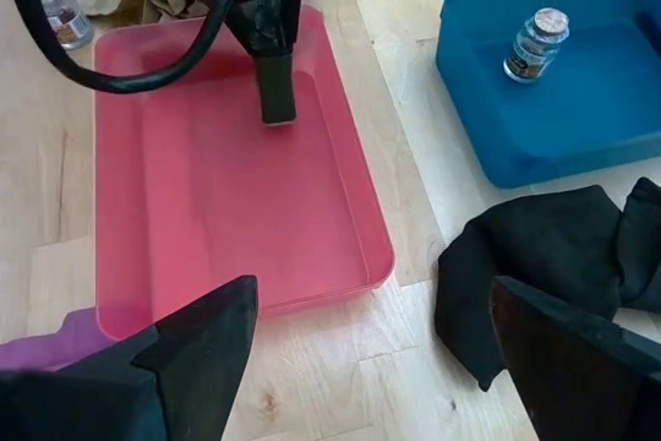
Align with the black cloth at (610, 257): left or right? Right.
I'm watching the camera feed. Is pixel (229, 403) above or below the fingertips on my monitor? Below.
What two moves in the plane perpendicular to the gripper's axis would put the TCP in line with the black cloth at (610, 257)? 18.0 centimeters to the right / 6.3 centimeters down.
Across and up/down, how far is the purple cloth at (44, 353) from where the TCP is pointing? 20.9 centimeters to the left / 12.1 centimeters down.
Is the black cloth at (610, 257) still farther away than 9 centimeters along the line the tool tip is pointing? Yes.
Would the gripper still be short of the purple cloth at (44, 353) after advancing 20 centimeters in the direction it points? No.
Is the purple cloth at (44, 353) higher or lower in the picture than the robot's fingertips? Lower.
